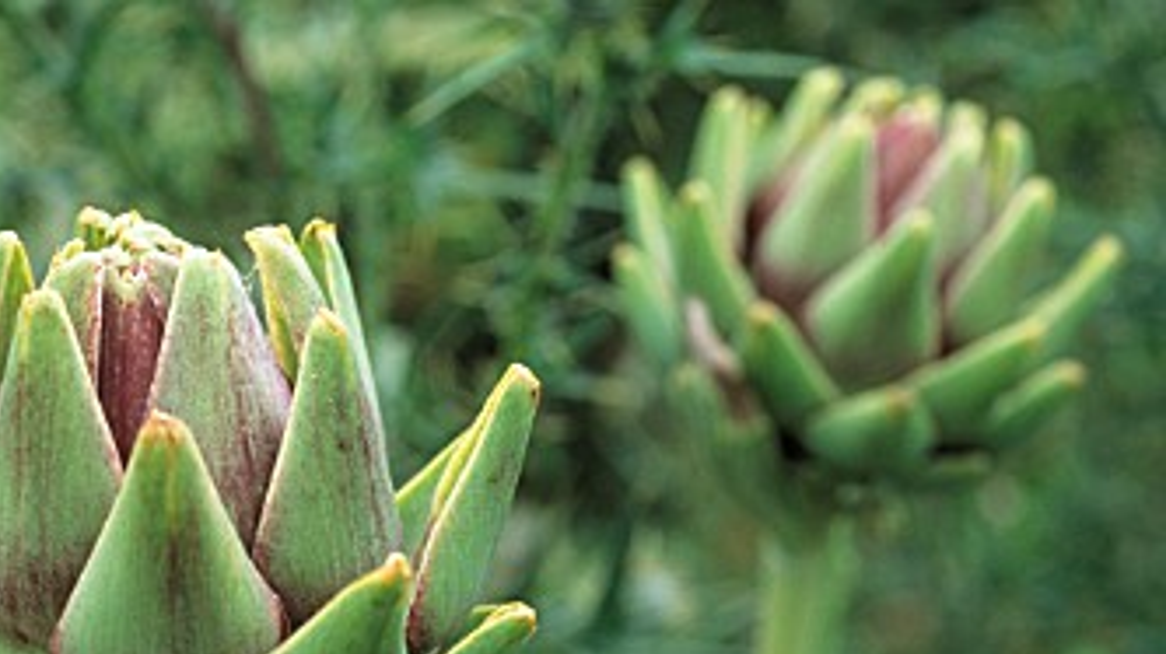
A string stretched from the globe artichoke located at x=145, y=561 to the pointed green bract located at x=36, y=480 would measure 2 cm.
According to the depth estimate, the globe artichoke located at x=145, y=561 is 50 cm from the camera.
